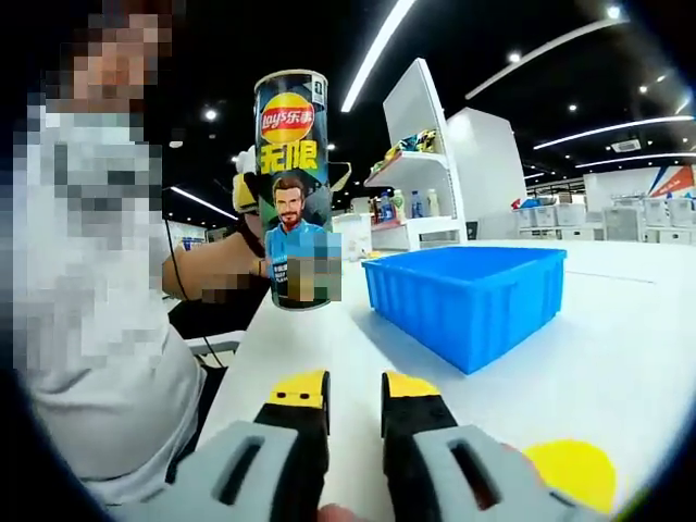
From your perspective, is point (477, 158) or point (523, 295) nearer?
point (523, 295)

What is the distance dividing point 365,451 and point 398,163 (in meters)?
1.315

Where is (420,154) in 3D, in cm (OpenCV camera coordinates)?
(32.4, -58.0, 110.8)

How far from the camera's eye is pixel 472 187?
8.525 feet

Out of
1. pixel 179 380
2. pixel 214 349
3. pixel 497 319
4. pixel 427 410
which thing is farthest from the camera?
pixel 214 349

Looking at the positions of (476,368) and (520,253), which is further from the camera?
(520,253)

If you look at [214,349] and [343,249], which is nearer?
[214,349]

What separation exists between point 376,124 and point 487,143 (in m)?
1.853

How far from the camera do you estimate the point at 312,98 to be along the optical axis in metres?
0.146

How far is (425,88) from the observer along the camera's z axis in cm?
111.8

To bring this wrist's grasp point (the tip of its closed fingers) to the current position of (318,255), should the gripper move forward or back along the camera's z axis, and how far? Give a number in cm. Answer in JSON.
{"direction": "forward", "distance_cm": 4.7}

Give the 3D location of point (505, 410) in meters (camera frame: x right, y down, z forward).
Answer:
(0.088, 0.089, 0.096)

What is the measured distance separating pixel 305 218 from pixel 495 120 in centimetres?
372.9

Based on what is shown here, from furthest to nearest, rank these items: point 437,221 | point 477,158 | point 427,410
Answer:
1. point 477,158
2. point 437,221
3. point 427,410

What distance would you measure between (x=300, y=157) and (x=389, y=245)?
1.217 meters

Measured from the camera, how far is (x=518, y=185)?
2609mm

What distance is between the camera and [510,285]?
0.138m

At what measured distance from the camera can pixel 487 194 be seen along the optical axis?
7.922 ft

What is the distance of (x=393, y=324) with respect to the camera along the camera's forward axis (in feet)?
0.901

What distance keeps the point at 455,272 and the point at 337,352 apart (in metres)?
0.240

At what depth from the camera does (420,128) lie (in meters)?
1.316

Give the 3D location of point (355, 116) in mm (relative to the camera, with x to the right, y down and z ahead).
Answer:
(-78, -2309, 3103)

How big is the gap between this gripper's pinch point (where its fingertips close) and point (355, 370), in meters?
0.069

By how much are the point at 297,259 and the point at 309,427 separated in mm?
127

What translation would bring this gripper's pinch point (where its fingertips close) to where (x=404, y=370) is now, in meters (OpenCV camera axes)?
(0.025, 0.033, 0.044)

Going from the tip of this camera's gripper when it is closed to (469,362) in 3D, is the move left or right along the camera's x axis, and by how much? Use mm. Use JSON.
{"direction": "right", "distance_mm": 67}

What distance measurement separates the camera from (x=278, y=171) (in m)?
0.155
